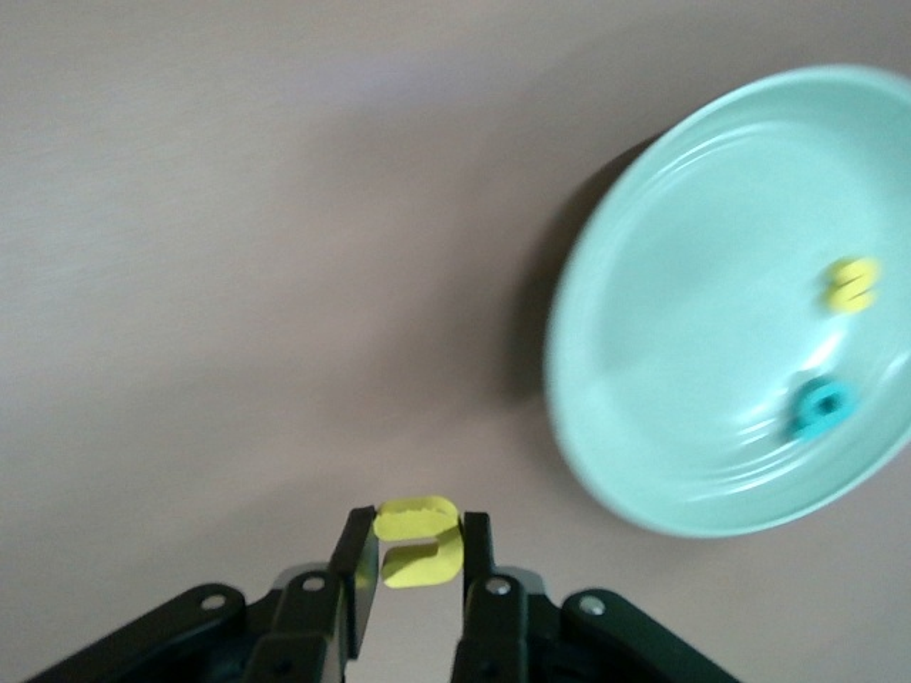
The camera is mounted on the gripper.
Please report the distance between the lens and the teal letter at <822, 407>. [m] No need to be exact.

0.27 m.

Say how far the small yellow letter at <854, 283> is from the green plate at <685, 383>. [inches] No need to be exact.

3 in.

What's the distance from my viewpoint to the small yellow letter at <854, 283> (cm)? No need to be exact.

24 cm.

